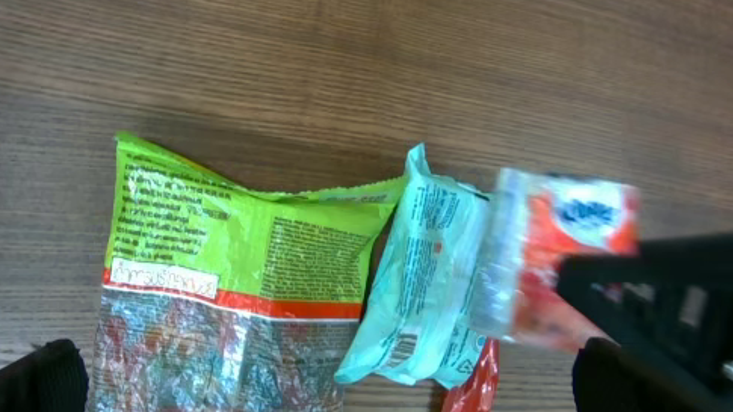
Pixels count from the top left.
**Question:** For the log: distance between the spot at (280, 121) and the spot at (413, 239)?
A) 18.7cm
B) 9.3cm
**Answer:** B

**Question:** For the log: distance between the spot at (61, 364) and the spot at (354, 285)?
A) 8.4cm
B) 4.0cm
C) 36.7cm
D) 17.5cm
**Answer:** D

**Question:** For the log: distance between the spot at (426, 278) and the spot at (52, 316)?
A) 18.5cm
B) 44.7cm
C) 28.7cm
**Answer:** A

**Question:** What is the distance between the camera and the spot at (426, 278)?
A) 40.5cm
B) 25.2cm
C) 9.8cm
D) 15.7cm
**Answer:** B

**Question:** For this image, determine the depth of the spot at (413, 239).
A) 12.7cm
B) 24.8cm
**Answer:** B

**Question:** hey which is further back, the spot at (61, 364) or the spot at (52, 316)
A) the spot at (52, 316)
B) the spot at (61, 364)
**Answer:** A

